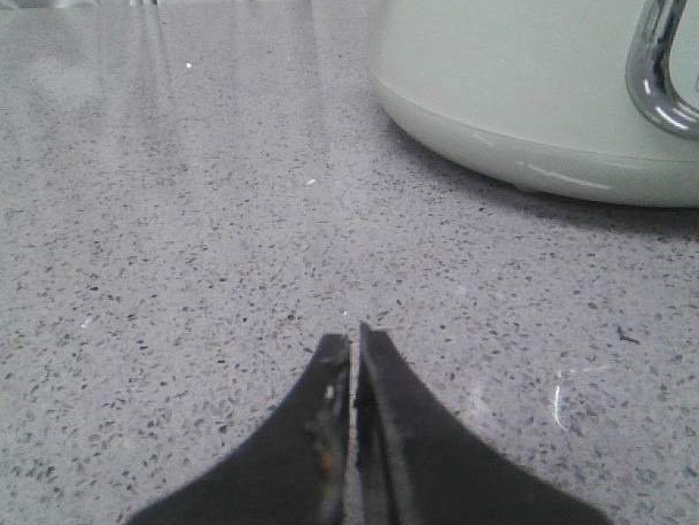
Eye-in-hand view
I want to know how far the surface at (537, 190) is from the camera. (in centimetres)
Looks like 24.3 centimetres.
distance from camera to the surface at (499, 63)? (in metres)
Estimated at 0.208 metres.
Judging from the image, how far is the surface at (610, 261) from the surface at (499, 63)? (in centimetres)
Approximately 8.7 centimetres.
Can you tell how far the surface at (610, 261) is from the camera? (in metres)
Close to 0.221 metres.
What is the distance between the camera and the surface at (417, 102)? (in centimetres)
Depth: 24.6 centimetres.
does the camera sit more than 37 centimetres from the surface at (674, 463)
No.
